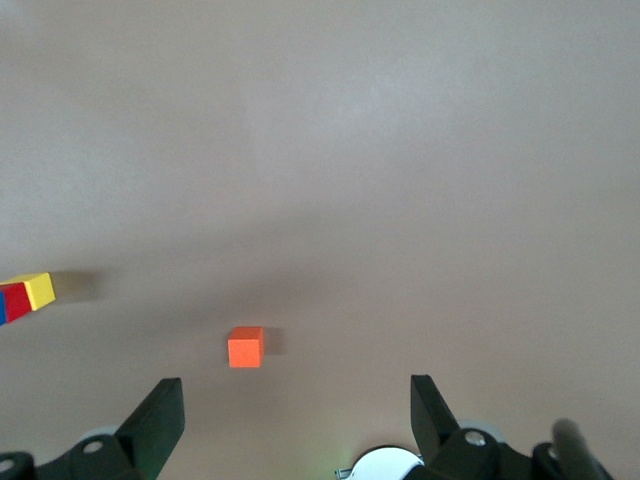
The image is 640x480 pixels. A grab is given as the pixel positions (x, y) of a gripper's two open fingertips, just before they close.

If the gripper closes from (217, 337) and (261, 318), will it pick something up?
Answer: No

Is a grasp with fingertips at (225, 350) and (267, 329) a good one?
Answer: Yes

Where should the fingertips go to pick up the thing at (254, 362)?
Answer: [[224, 335], [272, 347]]

